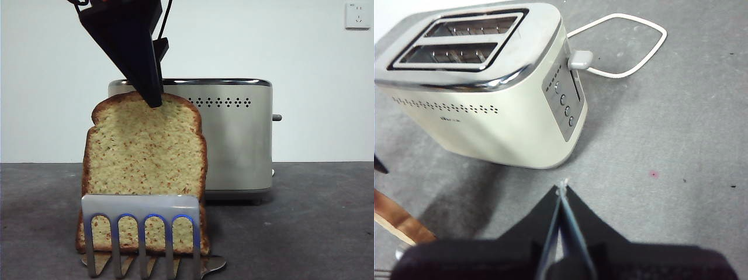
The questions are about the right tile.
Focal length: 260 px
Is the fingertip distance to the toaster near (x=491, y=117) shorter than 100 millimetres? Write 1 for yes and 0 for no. 0
